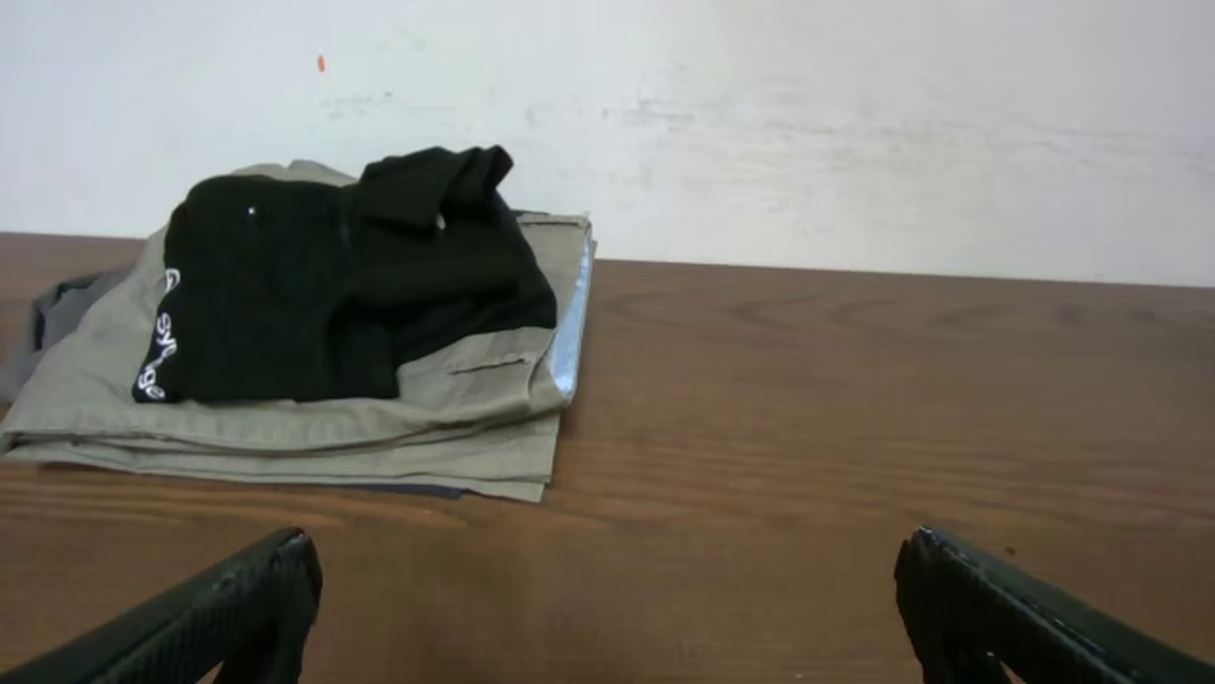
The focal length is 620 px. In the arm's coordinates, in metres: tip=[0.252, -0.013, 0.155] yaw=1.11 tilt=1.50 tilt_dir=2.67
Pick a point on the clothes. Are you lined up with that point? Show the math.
Clothes: at (325, 285)
Going straight down, the gripper lands: below the image
Error right in the image ≈ -0.150 m
Error up in the image ≈ 0.238 m
Image right, in the arm's axes = (cos(yaw), sin(yaw)) = (cos(1.11), sin(1.11)) = (0.445, 0.896)
Image up, in the arm's axes = (-sin(yaw), cos(yaw)) = (-0.896, 0.445)
Move = error right × image right + error up × image up = -0.150 × (0.445, 0.896) + 0.238 × (-0.896, 0.445) = (-0.280, -0.028) m
Goal = tip + move = (0.252, -0.013) + (-0.280, -0.028) = (-0.028, -0.041) m
Length of the move = √((-0.280)² + (-0.028)²) = 0.281 m
Lined up (within 0.02 m)? 0.281 ≥ 0.02, so no
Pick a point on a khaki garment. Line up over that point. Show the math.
Khaki garment: at (285, 428)
Going straight down, the gripper lands: below the image
Error right in the image ≈ -0.154 m
Error up in the image ≈ 0.182 m
Image right, in the arm's axes = (cos(yaw), sin(yaw)) = (cos(1.11), sin(1.11)) = (0.445, 0.896)
Image up, in the arm's axes = (-sin(yaw), cos(yaw)) = (-0.896, 0.445)
Move = error right × image right + error up × image up = -0.154 × (0.445, 0.896) + 0.182 × (-0.896, 0.445) = (-0.232, -0.057) m
Goal = tip + move = (0.252, -0.013) + (-0.232, -0.057) = (0.020, -0.070) m
Length of the move = √((-0.232)² + (-0.057)²) = 0.239 m
Lined up before the move (within 0.02 m)? 0.239 ≥ 0.02, so no
